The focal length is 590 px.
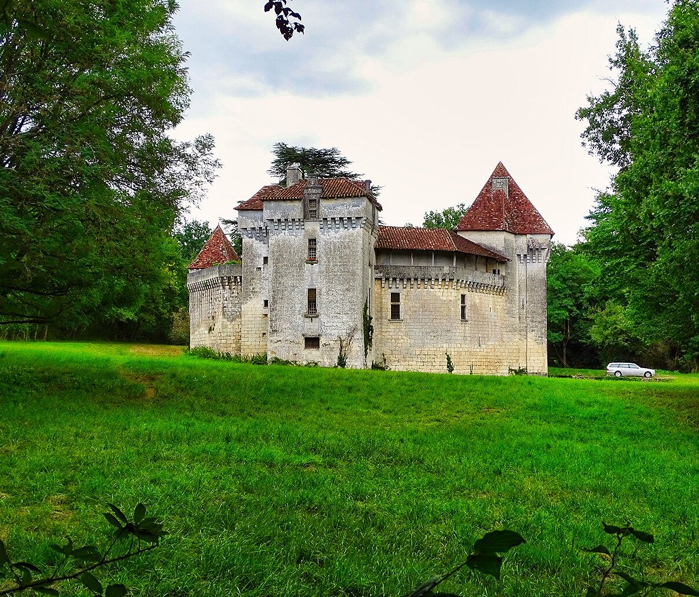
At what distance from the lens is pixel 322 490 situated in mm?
9141

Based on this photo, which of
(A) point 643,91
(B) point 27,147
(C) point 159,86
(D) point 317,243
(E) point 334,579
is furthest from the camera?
(D) point 317,243

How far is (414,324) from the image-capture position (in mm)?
37188

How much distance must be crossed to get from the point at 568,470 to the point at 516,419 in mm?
6672

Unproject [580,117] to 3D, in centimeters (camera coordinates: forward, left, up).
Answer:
(2891, -1128, 882)

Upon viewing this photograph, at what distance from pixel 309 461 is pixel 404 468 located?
1792 mm

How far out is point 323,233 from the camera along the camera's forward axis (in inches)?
1382

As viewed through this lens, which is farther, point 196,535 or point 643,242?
point 643,242

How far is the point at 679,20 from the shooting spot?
16.2 meters

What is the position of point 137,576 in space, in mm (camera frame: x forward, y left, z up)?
(5762, 2068, -2706)

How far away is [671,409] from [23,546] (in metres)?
20.4

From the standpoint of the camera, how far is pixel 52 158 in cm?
1337

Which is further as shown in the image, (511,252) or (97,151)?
(511,252)

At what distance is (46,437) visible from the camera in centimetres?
1138

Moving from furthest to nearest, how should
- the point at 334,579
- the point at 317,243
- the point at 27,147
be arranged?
the point at 317,243 > the point at 27,147 > the point at 334,579

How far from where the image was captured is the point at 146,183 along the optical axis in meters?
17.4

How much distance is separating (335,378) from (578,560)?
17464 millimetres

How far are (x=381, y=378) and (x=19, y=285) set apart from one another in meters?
14.1

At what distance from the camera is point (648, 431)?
16.9 metres

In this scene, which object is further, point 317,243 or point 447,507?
point 317,243

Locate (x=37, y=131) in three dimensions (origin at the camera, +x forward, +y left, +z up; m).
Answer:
(14.48, 7.63, 4.09)

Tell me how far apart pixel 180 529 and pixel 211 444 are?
4.86 metres

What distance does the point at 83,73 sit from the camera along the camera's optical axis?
14703 millimetres
